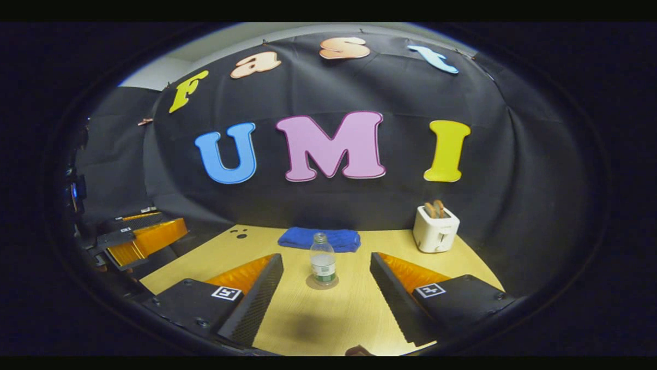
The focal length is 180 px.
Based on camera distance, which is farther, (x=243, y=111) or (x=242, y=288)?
(x=243, y=111)

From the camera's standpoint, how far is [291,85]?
576 millimetres

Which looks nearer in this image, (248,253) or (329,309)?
(329,309)

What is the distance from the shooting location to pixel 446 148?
57.1cm

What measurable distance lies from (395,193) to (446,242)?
0.305 m

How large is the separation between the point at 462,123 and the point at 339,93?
528 millimetres

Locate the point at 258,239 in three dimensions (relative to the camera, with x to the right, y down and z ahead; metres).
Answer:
(-0.353, 0.308, 0.787)

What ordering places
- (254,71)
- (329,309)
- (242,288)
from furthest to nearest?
1. (254,71)
2. (329,309)
3. (242,288)

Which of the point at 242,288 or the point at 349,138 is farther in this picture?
the point at 349,138

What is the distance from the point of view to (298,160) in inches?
25.97

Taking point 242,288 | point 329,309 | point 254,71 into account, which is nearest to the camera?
point 242,288

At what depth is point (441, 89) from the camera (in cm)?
50.0

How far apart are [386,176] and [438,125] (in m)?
0.328

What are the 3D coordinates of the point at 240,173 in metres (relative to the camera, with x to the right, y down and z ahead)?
(-0.377, -0.059, 0.680)

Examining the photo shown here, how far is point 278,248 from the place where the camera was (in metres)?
0.703

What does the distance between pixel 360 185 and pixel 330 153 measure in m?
0.183

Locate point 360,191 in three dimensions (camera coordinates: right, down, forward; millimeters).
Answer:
(126, 28, 680)

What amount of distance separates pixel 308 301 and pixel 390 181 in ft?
1.834

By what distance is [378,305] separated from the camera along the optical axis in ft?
1.134

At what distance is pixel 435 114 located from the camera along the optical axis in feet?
1.779

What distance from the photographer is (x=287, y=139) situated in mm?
642

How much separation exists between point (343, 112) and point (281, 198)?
1.562 ft

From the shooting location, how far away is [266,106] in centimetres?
60.8
